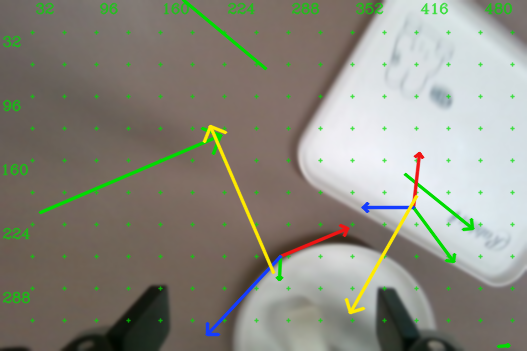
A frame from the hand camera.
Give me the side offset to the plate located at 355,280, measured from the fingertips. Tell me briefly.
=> Roughly 8 centimeters to the right.
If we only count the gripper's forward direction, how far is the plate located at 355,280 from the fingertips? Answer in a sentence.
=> It's 21 centimeters.
